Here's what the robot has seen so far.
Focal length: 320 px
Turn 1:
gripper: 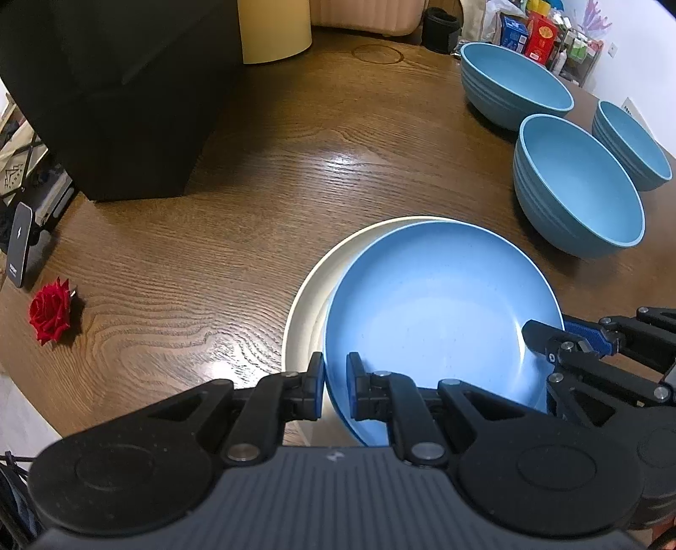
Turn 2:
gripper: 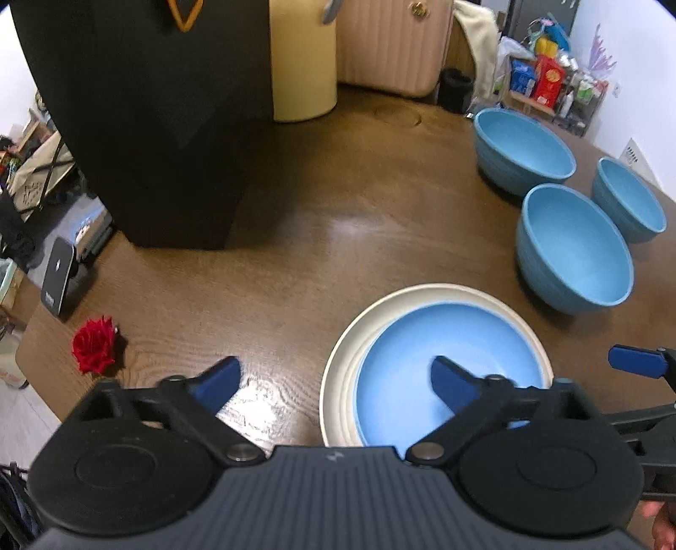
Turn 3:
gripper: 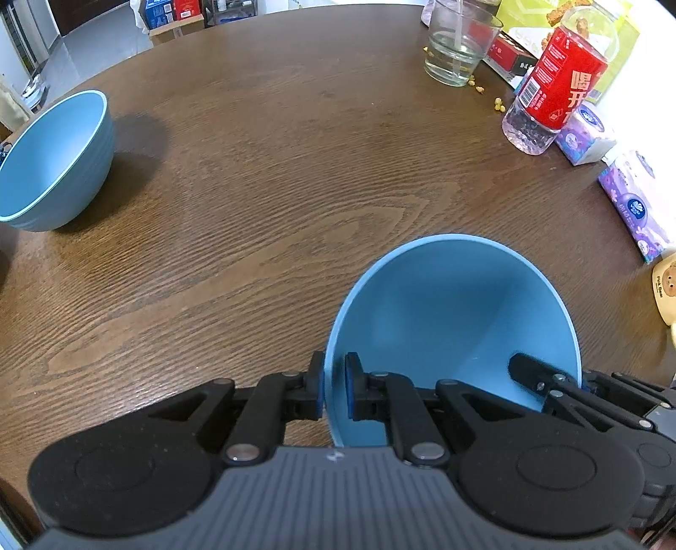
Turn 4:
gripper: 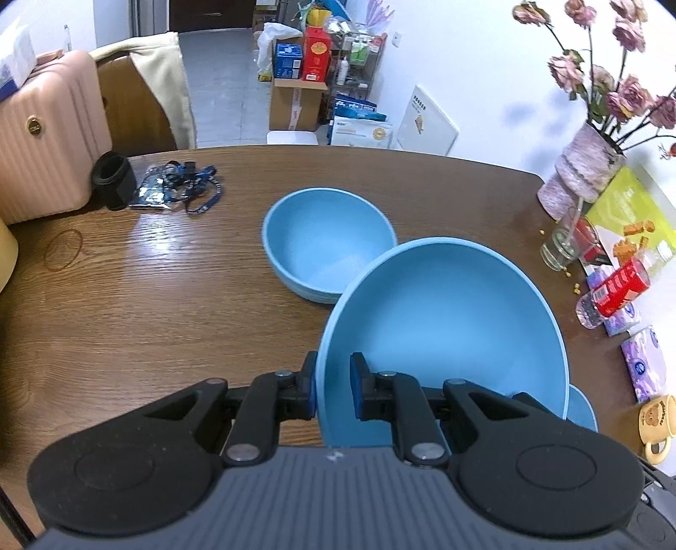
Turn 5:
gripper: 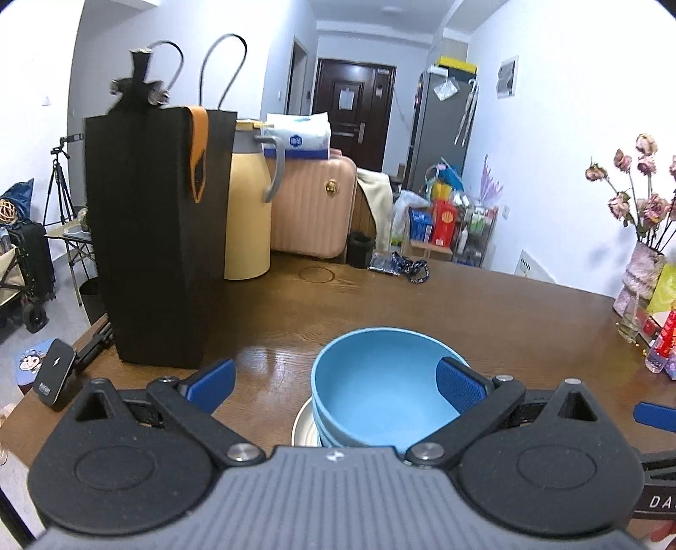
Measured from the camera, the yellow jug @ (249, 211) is 0.564 meters away.
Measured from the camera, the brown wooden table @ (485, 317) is 0.605 meters away.
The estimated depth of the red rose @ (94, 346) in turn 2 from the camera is 0.226 meters.
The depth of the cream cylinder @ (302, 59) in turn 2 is 0.361 meters.
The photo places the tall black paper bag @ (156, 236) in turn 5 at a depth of 0.297 meters.
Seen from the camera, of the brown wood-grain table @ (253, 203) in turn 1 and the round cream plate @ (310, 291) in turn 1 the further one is the brown wood-grain table.
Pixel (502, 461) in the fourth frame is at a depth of 0.050 meters.
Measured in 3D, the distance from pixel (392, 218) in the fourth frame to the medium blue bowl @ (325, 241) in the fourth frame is 0.134 meters.
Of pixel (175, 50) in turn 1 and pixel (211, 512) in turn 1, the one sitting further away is pixel (175, 50) in turn 1.
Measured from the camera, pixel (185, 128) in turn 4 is 0.571 meters away.
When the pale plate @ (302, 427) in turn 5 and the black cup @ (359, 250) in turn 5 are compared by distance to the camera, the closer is the pale plate.
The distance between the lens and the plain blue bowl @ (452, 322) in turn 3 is 0.187 meters.
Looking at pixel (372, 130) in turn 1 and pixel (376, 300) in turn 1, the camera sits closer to pixel (376, 300) in turn 1.
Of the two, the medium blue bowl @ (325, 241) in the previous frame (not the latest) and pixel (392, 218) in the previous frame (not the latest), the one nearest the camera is the medium blue bowl @ (325, 241) in the previous frame (not the latest).
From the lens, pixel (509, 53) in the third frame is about 0.308 meters away.
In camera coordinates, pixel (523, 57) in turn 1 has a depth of 0.286 meters.
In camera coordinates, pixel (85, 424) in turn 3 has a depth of 0.164 meters.
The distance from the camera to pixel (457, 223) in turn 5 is 2.153 meters.
